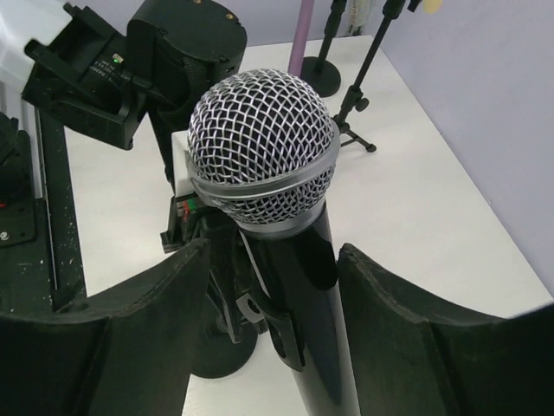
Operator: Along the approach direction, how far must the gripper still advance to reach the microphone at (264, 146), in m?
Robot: 0.006 m
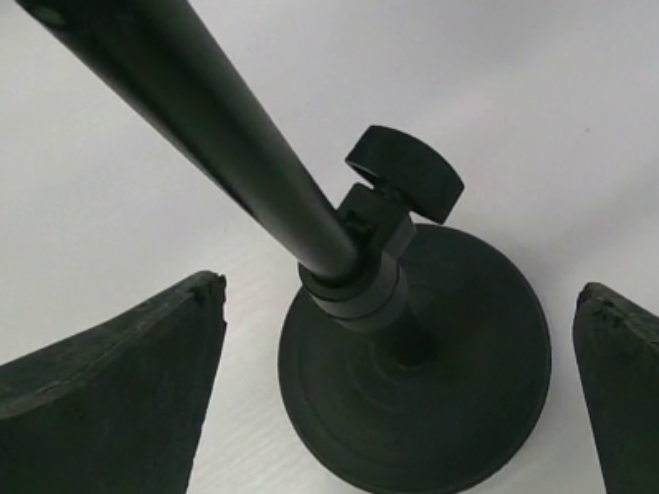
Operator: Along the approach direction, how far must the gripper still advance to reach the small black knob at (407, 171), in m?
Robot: 0.025 m
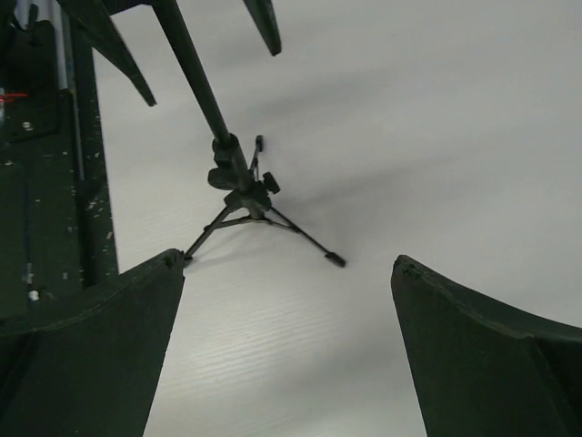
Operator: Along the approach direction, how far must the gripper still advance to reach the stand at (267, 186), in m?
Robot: 0.150 m
